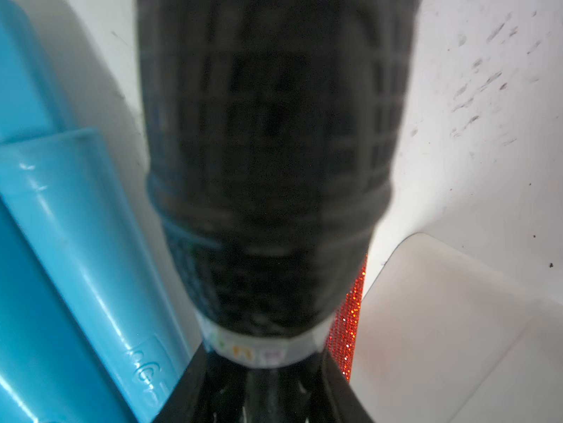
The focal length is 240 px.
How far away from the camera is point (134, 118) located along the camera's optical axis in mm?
91

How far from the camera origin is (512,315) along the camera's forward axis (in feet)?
0.439

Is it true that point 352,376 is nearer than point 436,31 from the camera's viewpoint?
No

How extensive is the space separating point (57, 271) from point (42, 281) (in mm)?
18

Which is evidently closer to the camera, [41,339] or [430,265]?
[41,339]

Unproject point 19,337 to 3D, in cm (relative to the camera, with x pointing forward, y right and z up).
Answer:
(7.8, -9.5, -4.3)

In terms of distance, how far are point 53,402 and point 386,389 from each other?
18.1cm

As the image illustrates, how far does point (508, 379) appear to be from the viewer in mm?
126

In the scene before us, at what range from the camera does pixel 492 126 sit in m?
0.184

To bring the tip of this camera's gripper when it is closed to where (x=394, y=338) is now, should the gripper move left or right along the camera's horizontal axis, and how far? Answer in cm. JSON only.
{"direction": "right", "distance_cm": 8.5}

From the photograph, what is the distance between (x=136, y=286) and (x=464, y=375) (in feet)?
0.565

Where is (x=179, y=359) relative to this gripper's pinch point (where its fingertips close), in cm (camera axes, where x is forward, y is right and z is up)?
(1.1, -4.0, -1.5)

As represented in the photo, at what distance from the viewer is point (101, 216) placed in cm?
7.8

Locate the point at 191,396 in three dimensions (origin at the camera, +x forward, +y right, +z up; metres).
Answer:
(0.062, -0.024, -0.046)

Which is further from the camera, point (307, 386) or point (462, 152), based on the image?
point (462, 152)

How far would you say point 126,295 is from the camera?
0.087 metres

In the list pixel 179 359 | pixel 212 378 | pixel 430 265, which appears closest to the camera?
pixel 212 378

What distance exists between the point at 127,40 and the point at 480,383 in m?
0.218

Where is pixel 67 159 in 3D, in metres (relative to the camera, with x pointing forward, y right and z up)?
(0.067, -0.066, 0.015)

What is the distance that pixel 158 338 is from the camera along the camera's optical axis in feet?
0.322

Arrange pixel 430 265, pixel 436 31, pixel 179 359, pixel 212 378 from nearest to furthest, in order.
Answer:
pixel 212 378
pixel 179 359
pixel 436 31
pixel 430 265

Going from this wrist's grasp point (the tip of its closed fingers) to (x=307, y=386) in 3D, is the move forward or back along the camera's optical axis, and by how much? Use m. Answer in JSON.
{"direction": "back", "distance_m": 0.028}

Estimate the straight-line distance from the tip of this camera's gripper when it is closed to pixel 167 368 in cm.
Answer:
4.6

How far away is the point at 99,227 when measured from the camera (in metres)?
0.078

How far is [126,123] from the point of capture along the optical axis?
9.0cm

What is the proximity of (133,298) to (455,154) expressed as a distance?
21.5 cm
